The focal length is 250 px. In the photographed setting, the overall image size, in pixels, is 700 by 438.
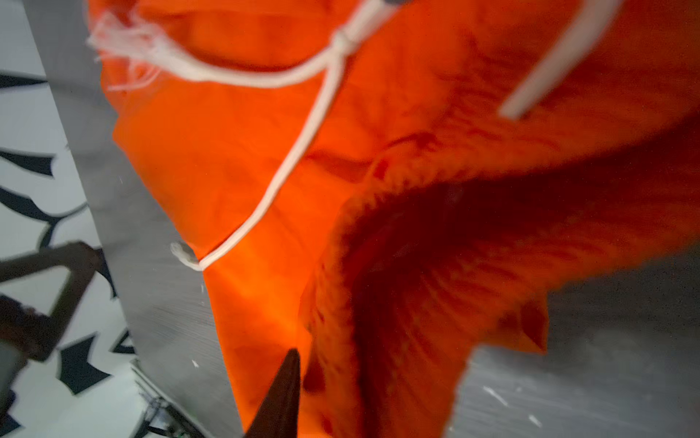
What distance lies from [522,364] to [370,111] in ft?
0.348

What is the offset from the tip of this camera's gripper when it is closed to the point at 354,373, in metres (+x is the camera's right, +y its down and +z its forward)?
(0.007, -0.009, -0.023)

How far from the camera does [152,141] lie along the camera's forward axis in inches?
6.48

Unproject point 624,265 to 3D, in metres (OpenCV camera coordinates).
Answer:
(0.074, 0.010, 0.062)

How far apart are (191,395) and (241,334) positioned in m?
0.273

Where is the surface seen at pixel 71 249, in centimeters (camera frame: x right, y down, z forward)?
(-14.4, 1.4, 13.5)

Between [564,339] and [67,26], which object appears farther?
[67,26]

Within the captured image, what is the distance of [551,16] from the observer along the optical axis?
0.204ft

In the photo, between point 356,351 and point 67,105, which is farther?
point 67,105

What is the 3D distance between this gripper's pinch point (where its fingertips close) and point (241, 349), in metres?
0.101

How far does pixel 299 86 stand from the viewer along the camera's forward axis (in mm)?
105

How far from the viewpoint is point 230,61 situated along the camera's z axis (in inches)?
4.50

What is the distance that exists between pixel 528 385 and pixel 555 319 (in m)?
0.028

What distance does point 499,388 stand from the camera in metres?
0.098

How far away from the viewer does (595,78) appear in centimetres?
6.1

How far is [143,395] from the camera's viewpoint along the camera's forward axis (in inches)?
21.91

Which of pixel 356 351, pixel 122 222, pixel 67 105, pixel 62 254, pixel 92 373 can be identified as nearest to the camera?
pixel 356 351

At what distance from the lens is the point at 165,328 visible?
0.351m

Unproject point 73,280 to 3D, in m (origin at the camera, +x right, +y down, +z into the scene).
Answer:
(-0.149, 0.031, 0.140)

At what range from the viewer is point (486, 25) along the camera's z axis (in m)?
0.070

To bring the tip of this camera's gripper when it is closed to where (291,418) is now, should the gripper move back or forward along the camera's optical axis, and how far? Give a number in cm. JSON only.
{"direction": "back", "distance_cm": 3.5}

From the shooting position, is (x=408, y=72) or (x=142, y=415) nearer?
(x=408, y=72)

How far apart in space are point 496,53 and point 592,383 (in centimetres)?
10.3

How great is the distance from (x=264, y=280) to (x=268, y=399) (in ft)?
0.319

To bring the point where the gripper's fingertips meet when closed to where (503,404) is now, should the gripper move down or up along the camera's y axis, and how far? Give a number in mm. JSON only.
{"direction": "down", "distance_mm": 18}

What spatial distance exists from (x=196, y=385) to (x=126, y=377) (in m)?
0.394

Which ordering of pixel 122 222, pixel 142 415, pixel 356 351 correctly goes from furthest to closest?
pixel 142 415 > pixel 122 222 > pixel 356 351
